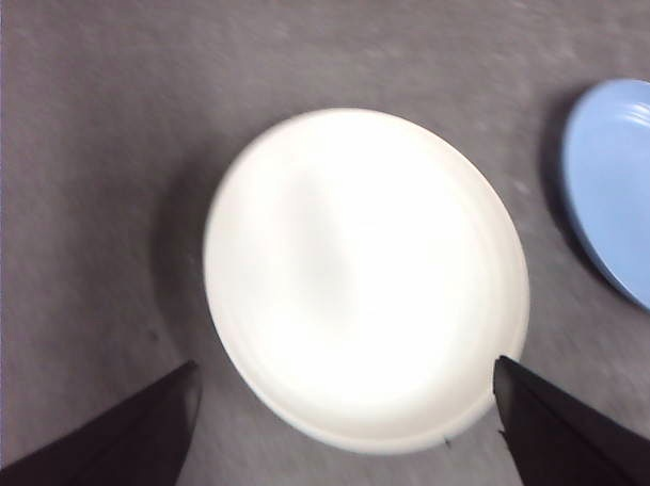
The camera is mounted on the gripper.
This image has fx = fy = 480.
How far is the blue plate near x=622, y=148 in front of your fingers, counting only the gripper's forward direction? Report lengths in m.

~0.306 m

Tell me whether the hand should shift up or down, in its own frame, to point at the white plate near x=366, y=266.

Down

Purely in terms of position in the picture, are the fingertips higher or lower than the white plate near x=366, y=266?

Lower

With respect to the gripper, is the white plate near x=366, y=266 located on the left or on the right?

Right

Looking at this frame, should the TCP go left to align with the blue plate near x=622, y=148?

Nope

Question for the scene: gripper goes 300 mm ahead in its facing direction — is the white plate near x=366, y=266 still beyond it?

Nope

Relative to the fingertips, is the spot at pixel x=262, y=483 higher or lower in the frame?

Lower

